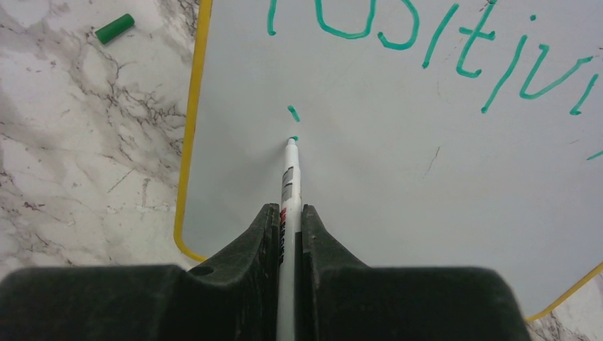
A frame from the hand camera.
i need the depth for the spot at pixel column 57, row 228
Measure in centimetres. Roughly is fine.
25 centimetres
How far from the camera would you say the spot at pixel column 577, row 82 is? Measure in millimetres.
173 millimetres
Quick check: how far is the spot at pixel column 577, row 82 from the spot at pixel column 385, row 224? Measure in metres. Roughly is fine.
0.14 metres
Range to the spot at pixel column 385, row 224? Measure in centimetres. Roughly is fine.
23 centimetres
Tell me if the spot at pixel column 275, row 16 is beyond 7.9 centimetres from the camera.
Yes
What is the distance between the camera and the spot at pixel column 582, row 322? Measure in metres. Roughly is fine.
0.35 metres
